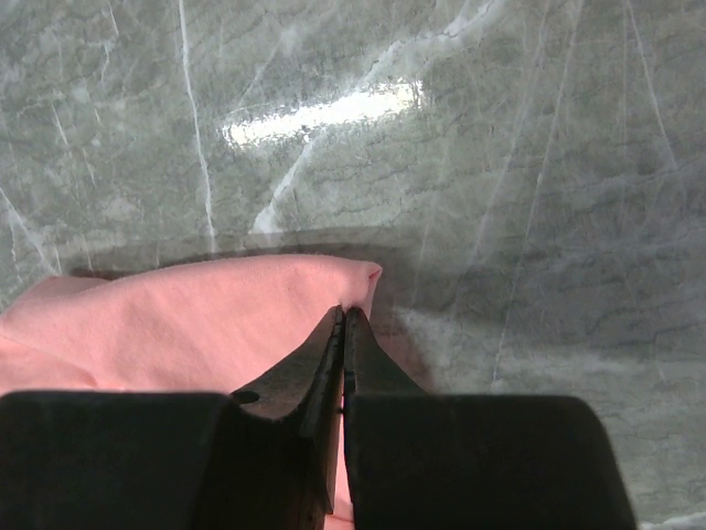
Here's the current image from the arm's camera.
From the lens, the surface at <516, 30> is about 11.4 centimetres away.
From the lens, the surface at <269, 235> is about 16.8 centimetres away.
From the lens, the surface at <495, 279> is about 14.2 centimetres away.
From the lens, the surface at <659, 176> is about 11.4 centimetres away.
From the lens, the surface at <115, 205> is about 19.3 centimetres away.
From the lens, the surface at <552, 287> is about 13.6 centimetres away.
